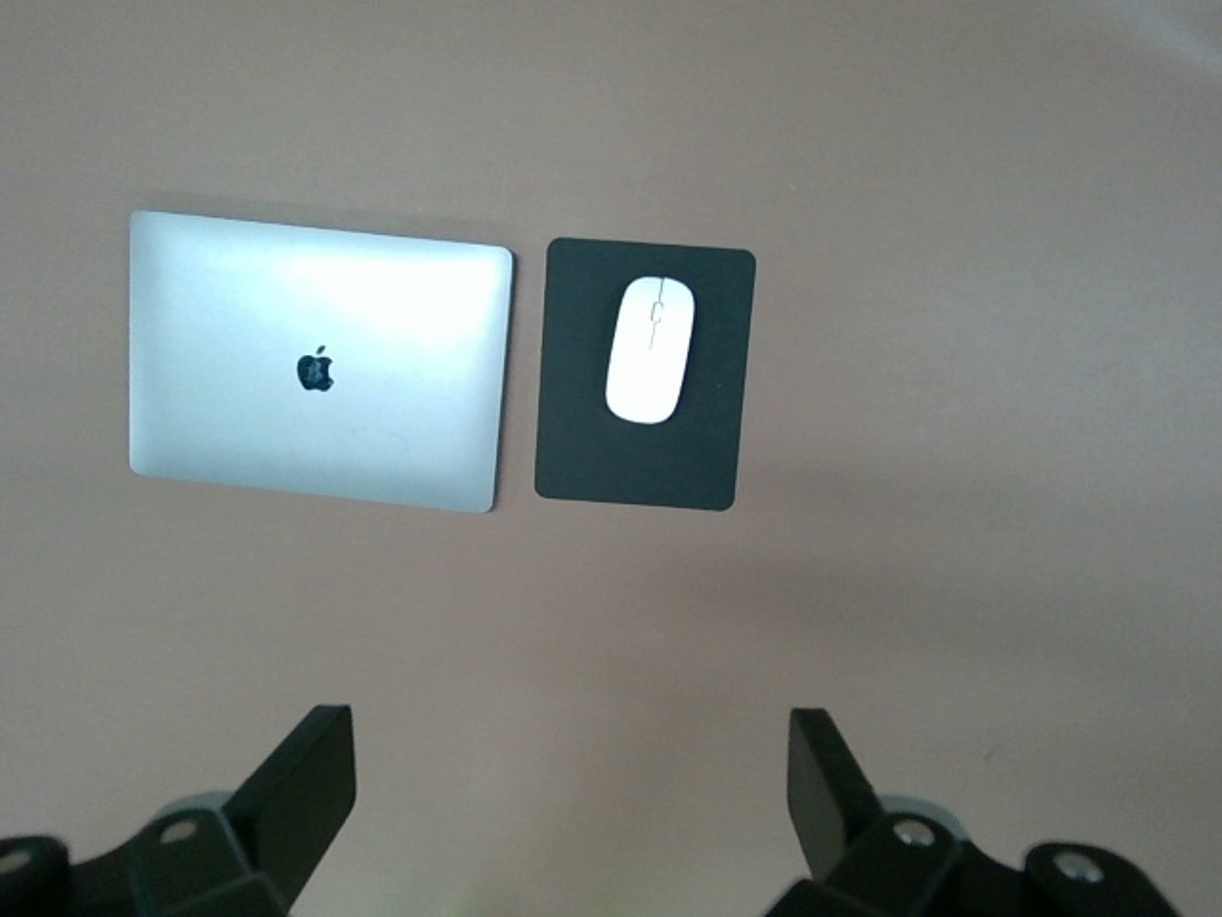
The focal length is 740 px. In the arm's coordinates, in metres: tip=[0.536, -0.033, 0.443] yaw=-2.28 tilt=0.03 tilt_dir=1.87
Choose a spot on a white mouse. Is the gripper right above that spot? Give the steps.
White mouse: at (655, 319)
Going straight down, the gripper lands at: (615, 478)
Error right in the image ≈ 0.034 m
Error up in the image ≈ 0.126 m
Image right, in the arm's axes = (cos(yaw), sin(yaw)) = (cos(-2.28), sin(-2.28)) = (-0.651, -0.759)
Image up, in the arm's axes = (-sin(yaw), cos(yaw)) = (0.759, -0.651)
Move = error right * image right + error up * image up = 0.034 * (-0.651, -0.759) + 0.126 * (0.759, -0.651) = (0.073, -0.108) m
Target = tip + move = (0.536, -0.033) + (0.073, -0.108) = (0.609, -0.141) m
Distance to move = sqrt(0.073^2 + (-0.108)^2) = 0.130 m
Lined up (within 0.02 m)? 0.130 >= 0.02, so no
